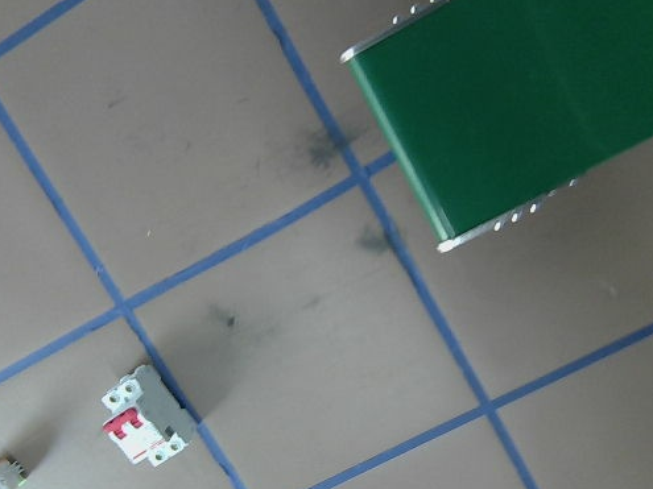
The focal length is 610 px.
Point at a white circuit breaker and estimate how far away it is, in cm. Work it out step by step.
Position in the image: (149, 425)
Endpoints: (117, 385), (171, 455)
Apparent span = sqrt((171 - 117)^2 + (455 - 385)^2) = 88 px
Real span: about 7.6 cm
Distance = focal length * real span / apparent span = 610 * 7.6 / 88 = 52.7 cm
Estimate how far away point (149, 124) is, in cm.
51.7
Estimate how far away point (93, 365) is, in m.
0.566
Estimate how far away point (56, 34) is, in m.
0.506
